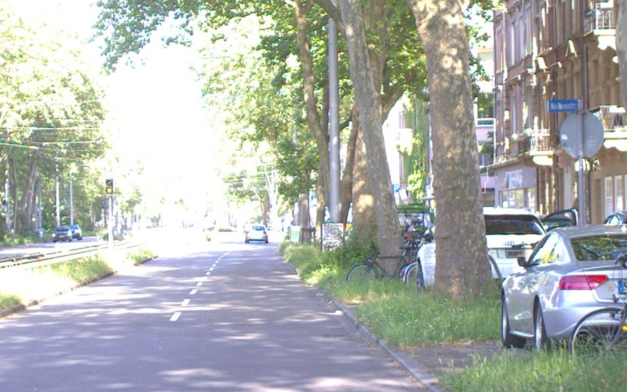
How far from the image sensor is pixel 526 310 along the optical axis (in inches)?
902

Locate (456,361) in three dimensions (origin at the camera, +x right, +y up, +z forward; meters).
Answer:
(1.47, -1.69, 20.61)

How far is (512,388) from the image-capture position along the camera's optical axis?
15193 millimetres

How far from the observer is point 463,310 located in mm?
25933

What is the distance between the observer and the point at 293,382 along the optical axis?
62.1 feet

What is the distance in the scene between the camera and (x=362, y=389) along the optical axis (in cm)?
1815

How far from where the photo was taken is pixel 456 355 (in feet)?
70.9

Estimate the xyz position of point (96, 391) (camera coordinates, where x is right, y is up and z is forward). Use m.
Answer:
(-1.93, -1.73, 17.81)

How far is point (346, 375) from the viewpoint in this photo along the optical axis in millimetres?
19679

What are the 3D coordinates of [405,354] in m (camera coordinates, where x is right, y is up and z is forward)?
(1.04, -1.79, 22.69)

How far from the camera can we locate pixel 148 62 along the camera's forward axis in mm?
64426

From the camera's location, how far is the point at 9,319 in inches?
1179
